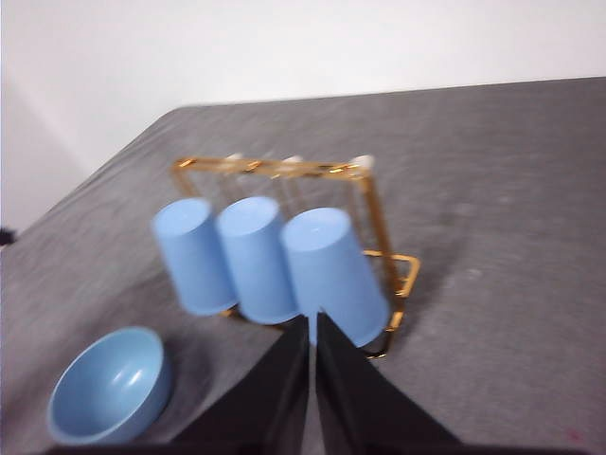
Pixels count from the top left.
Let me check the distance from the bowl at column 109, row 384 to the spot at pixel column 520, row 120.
roughly 616 mm

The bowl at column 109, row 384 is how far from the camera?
462 mm.

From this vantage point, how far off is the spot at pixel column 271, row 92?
It's about 926 mm away.

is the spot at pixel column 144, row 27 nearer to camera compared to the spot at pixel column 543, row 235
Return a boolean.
false

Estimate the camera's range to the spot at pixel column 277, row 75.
Its depth is about 884 mm.

